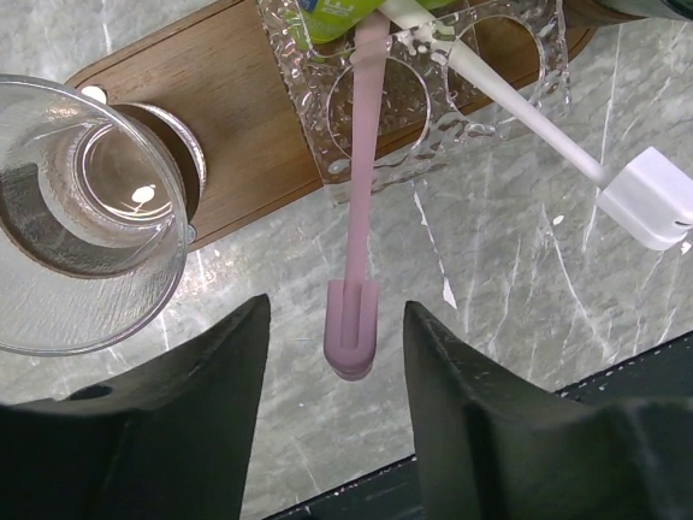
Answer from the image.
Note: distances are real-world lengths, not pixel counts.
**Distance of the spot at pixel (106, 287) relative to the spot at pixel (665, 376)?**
39.9 centimetres

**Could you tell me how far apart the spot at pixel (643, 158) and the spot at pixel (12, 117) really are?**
19.8 centimetres

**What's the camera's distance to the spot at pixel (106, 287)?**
17.4 centimetres

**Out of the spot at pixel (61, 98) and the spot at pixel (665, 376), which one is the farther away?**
the spot at pixel (665, 376)

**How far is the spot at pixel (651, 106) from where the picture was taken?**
29.1 centimetres

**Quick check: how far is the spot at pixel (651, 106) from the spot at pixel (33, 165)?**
34.0 centimetres

